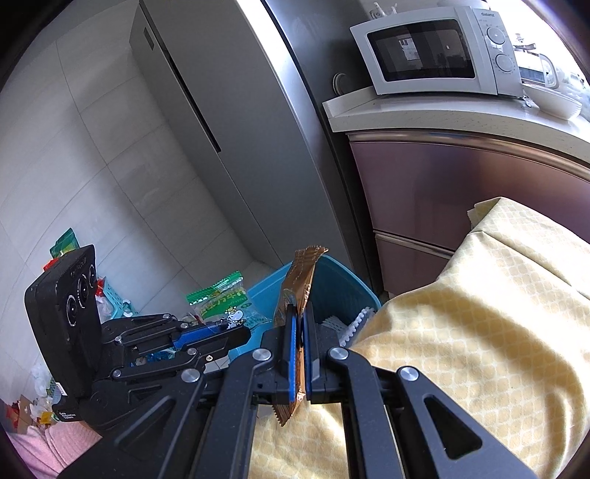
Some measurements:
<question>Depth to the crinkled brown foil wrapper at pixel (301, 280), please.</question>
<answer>12 centimeters.</answer>
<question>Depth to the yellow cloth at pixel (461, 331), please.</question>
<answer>13 centimeters.</answer>
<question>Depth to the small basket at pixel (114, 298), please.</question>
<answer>88 centimeters.</answer>
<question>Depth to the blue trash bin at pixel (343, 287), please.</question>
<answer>32 centimeters.</answer>
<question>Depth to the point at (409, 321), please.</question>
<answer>16 centimeters.</answer>
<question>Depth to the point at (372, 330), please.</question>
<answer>19 centimeters.</answer>
